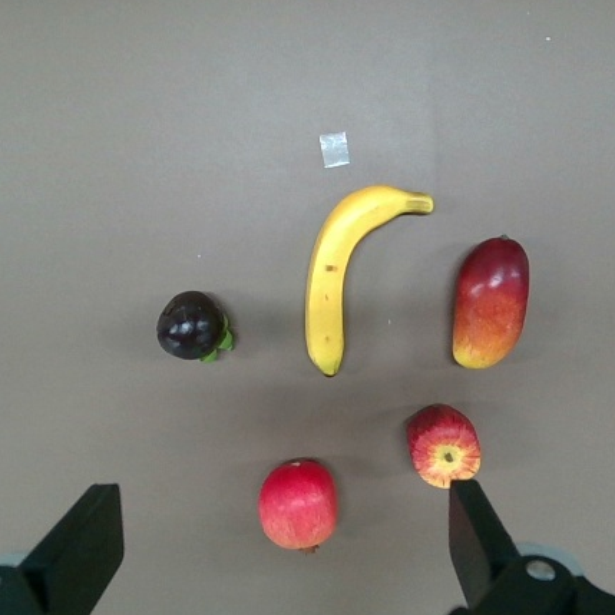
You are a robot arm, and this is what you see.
Question: How much more forward travel do the fingers need to be level with the long yellow banana? Use meters. Reply in plain English.
Answer: The axial distance from the jaws to the long yellow banana is 0.338 metres.

Question: Which direction and how far sideways to align the fingertips with the apple? Use meters. Reply in plain English.
Answer: The sideways correction needed to align the end effector with the apple is 0.116 metres to the right.

Question: Move the jaws to point at the long yellow banana: how far each way? Use meters. Reply in plain English.
Answer: For the TCP to aim directly at the long yellow banana, the required in-plane correction is 0.019 metres to the right and 0.045 metres up.

Question: Along the line the hand is pointing, how far ahead of the fingertips does the apple lie? Use meters. Reply in plain English.
Answer: The apple lies ahead of the gripper tips, along the gripper axis, by 0.322 metres.

